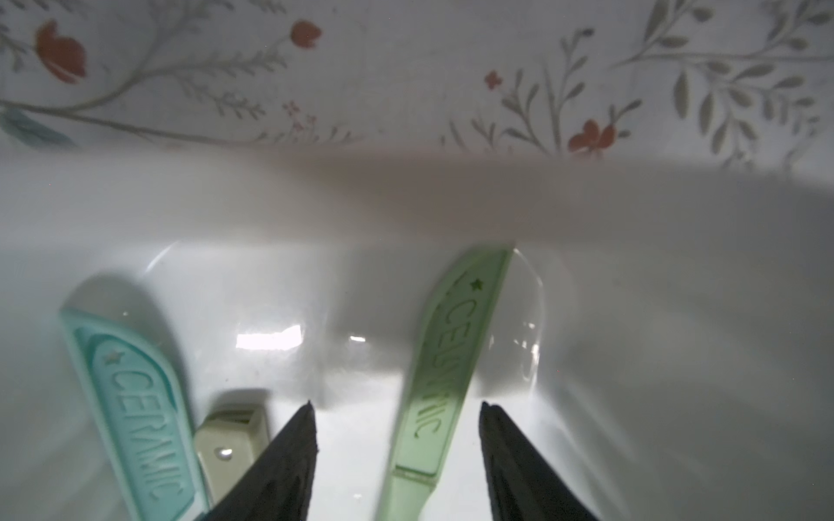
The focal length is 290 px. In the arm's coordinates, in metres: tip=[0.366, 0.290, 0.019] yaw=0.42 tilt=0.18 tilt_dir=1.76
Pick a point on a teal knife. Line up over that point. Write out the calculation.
Teal knife: pixel (130, 405)
Spot straight below the gripper: (405, 413)
Gap right in the image ≈ -0.080 m
Gap up in the image ≈ 0.012 m
Image right, in the arm's axes = (cos(yaw), sin(yaw)) = (cos(0.42), sin(0.42)) = (0.913, 0.408)
Image up, in the arm's axes = (-sin(yaw), cos(yaw)) = (-0.408, 0.913)
Move = gap right × image right + gap up × image up = -0.080 × (0.913, 0.408) + 0.012 × (-0.408, 0.913) = (-0.078, -0.022) m
Goal = tip + move = (0.366, 0.290) + (-0.078, -0.022) = (0.288, 0.268) m
Length of the move = √((-0.078)² + (-0.022)²) = 0.081 m
Lined up before moving (within 0.02 m)? 0.081 ≥ 0.02, so no
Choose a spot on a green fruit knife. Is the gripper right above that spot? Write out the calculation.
Green fruit knife: pixel (447, 360)
Spot straight below the gripper: (405, 413)
Gap right in the image ≈ 0.013 m
Gap up in the image ≈ 0.019 m
Image right, in the arm's axes = (cos(yaw), sin(yaw)) = (cos(0.42), sin(0.42)) = (0.913, 0.408)
Image up, in the arm's axes = (-sin(yaw), cos(yaw)) = (-0.408, 0.913)
Move = gap right × image right + gap up × image up = 0.013 × (0.913, 0.408) + 0.019 × (-0.408, 0.913) = (0.004, 0.023) m
Goal = tip + move = (0.366, 0.290) + (0.004, 0.023) = (0.370, 0.313) m
Length of the move = √(0.004² + 0.023²) = 0.023 m
Lined up (within 0.02 m)? 0.023 ≥ 0.02, so no
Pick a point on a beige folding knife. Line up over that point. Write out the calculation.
Beige folding knife: pixel (235, 432)
Spot straight below the gripper: (405, 413)
Gap right in the image ≈ -0.054 m
Gap up in the image ≈ -0.001 m
Image right, in the arm's axes = (cos(yaw), sin(yaw)) = (cos(0.42), sin(0.42)) = (0.913, 0.408)
Image up, in the arm's axes = (-sin(yaw), cos(yaw)) = (-0.408, 0.913)
Move = gap right × image right + gap up × image up = -0.054 × (0.913, 0.408) + (-0.001) × (-0.408, 0.913) = (-0.049, -0.023) m
Goal = tip + move = (0.366, 0.290) + (-0.049, -0.023) = (0.317, 0.267) m
Length of the move = √((-0.049)² + (-0.023)²) = 0.054 m
Lined up before moving (within 0.02 m)? 0.054 ≥ 0.02, so no
